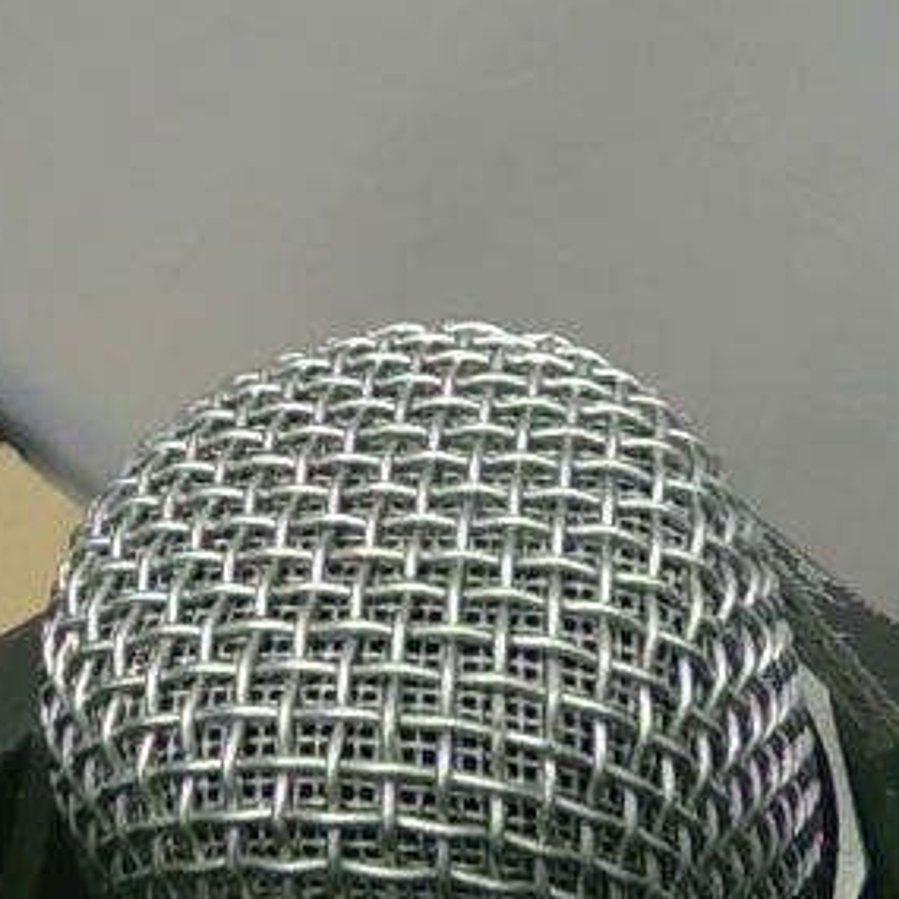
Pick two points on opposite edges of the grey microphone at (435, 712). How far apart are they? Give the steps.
Real span ≈ 4.8 cm
Opposite edges: (42, 712), (831, 712)
Span in the image = 831 - 42 = 789 px
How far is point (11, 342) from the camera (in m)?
0.561
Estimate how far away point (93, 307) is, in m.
0.493
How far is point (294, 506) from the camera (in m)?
0.082
